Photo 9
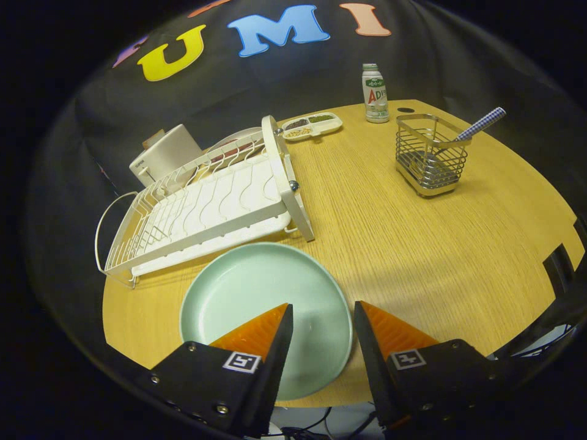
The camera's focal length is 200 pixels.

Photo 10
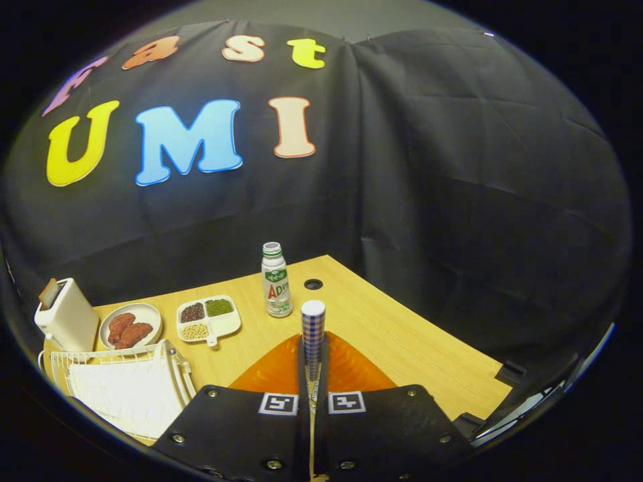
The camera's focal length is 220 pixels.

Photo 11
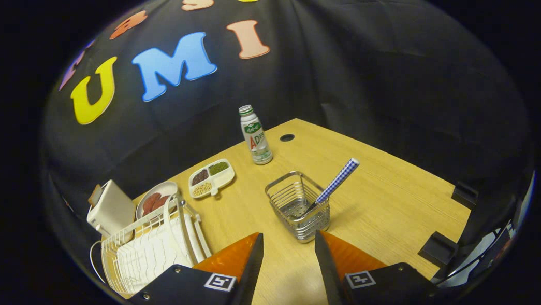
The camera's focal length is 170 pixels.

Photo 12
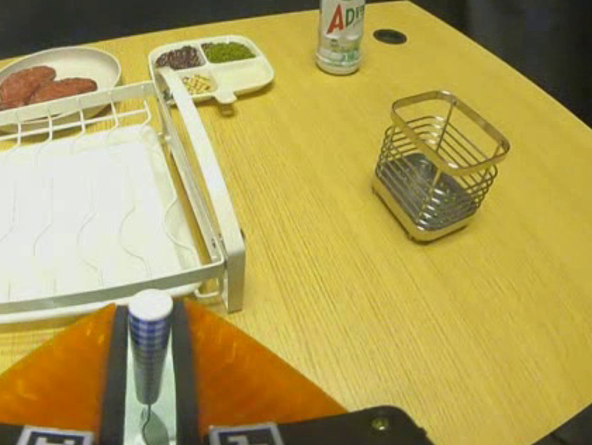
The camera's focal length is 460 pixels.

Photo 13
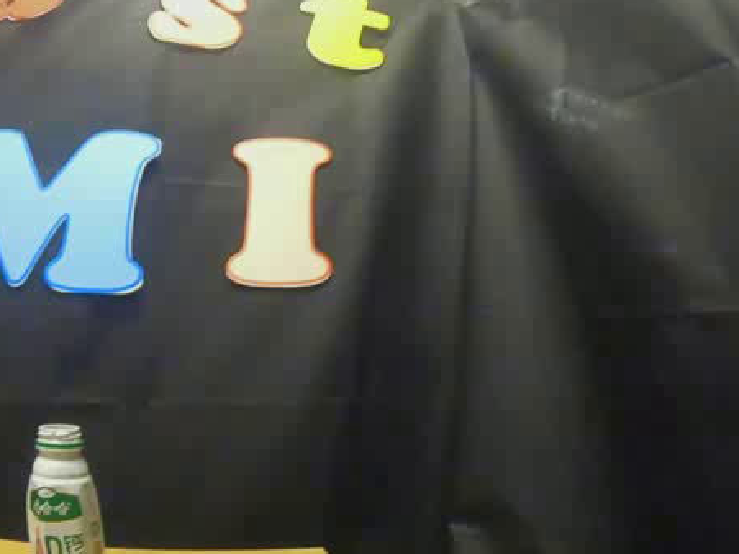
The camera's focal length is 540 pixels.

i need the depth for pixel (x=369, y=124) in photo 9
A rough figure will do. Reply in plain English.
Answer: Somewhere near 42 centimeters.
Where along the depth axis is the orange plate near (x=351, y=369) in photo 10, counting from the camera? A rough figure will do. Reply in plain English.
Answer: 9 centimeters, roughly.
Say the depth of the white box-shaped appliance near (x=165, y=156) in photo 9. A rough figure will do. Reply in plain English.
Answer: I'd say 39 centimeters.
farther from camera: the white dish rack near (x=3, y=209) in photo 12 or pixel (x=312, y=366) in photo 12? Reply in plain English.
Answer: The white dish rack near (x=3, y=209) in photo 12, I'd say.
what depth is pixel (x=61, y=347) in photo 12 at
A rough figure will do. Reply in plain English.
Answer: 11 centimeters, roughly.
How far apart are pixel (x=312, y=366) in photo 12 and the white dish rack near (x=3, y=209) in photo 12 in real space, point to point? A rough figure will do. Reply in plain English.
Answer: Roughly 32 centimeters in a straight line.
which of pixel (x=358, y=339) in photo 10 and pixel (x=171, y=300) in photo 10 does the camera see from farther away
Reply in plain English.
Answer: It would be pixel (x=171, y=300) in photo 10.
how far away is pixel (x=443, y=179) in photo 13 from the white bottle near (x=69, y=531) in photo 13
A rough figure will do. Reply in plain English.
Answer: 86 centimeters or so.
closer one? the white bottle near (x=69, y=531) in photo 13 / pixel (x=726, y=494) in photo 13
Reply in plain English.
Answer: The white bottle near (x=69, y=531) in photo 13, I think.
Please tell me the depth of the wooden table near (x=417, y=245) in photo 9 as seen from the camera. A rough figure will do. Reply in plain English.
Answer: It's roughly 19 centimeters from the lens.
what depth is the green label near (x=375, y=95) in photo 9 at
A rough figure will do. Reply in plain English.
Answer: The green label near (x=375, y=95) in photo 9 sits about 34 centimeters away.
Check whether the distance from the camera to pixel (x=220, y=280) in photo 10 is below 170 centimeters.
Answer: yes
